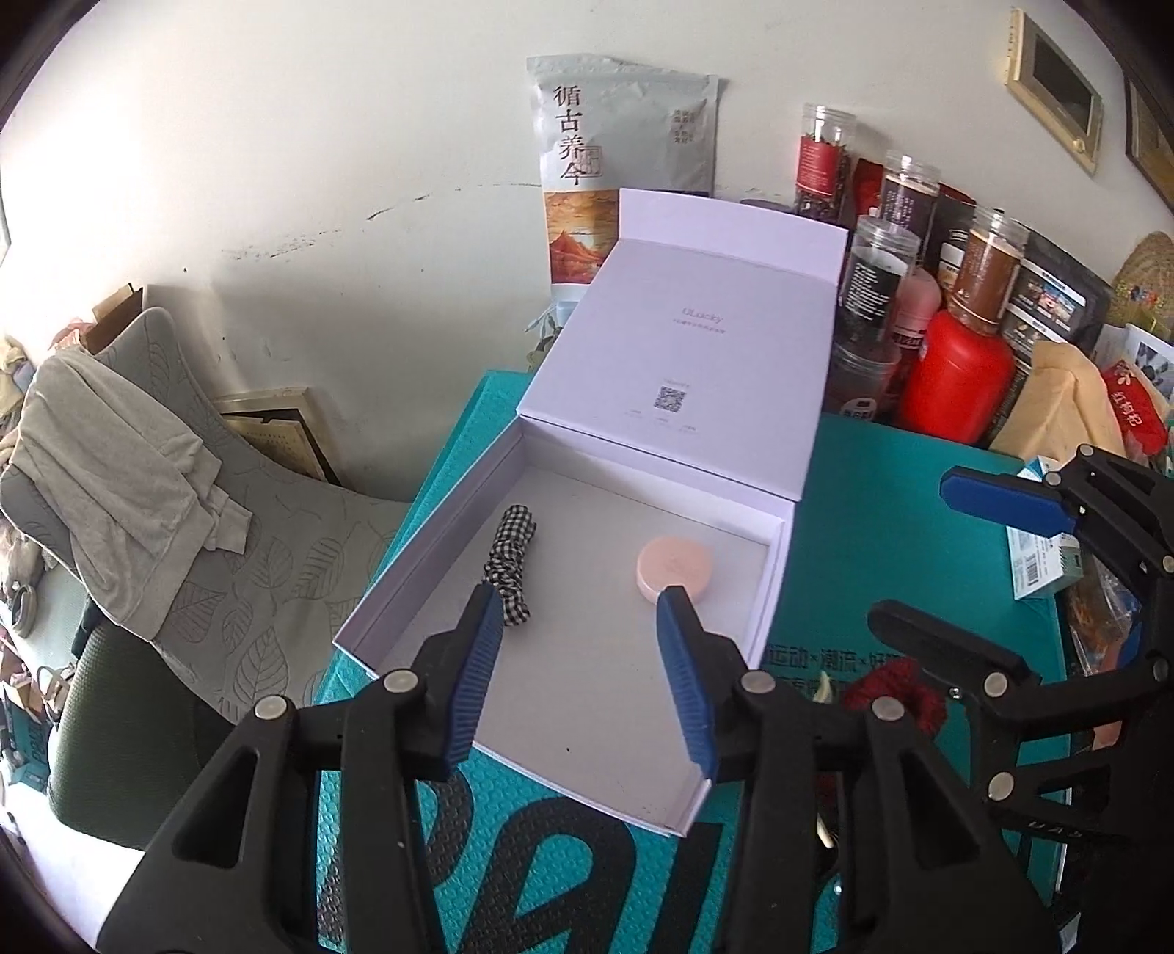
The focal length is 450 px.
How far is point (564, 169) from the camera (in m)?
0.40
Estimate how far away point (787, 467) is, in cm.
29.4
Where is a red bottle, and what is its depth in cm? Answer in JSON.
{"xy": [955, 381], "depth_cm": 30.6}
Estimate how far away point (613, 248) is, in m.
0.42
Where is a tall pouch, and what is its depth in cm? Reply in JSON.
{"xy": [624, 161], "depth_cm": 38.8}
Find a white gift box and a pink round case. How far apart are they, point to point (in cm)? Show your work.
White gift box: pixel (434, 541), depth ≈ 30.4 cm
Pink round case: pixel (672, 567), depth ≈ 29.7 cm
Offset in the image plane ≈ 16.5 cm
Depth offset = 30.4 − 29.7 = 0.7 cm
Distance = √(offset in the image plane² + depth offset²) = √(16.5² + 0.7²) = 16.5 cm
